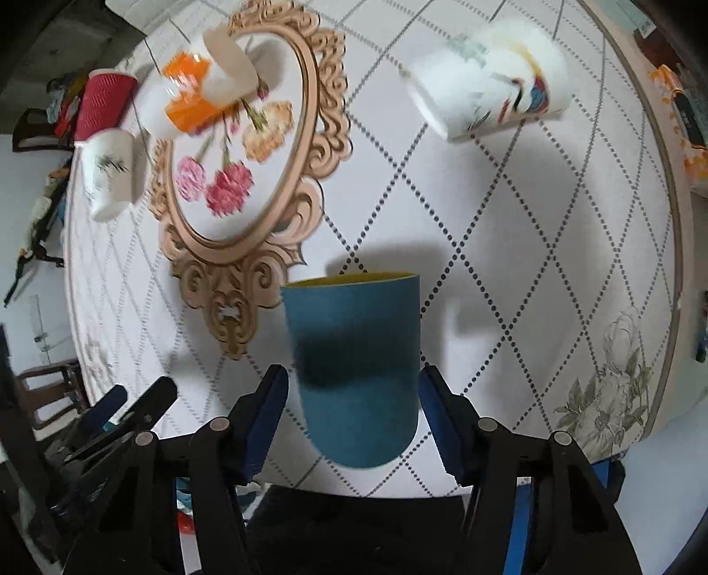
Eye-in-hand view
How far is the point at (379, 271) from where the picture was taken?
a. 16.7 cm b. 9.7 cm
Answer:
a.
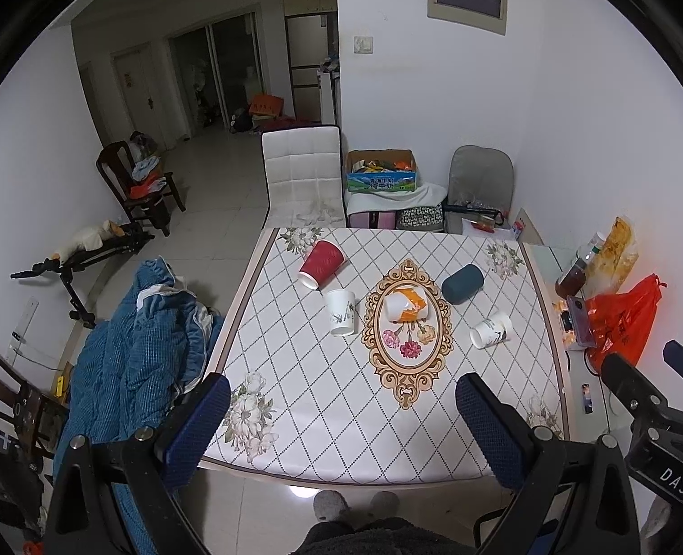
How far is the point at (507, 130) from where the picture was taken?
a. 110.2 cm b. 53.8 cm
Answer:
a.
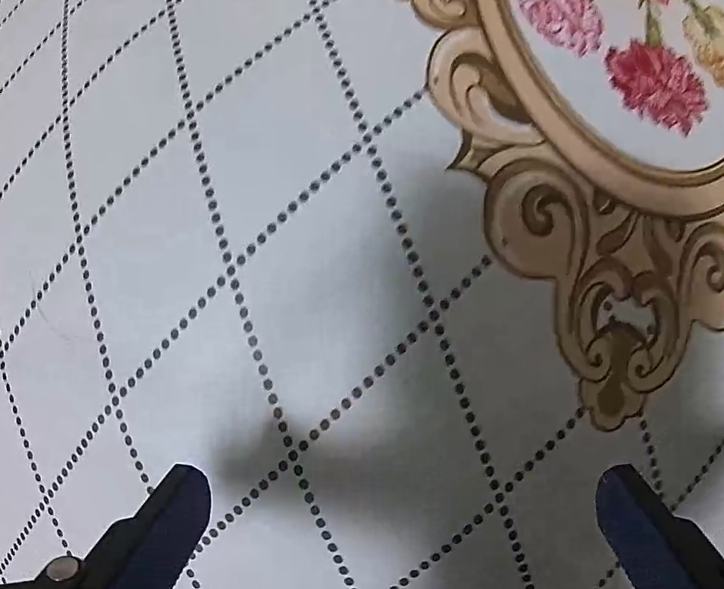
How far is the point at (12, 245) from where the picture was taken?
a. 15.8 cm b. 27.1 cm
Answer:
a.
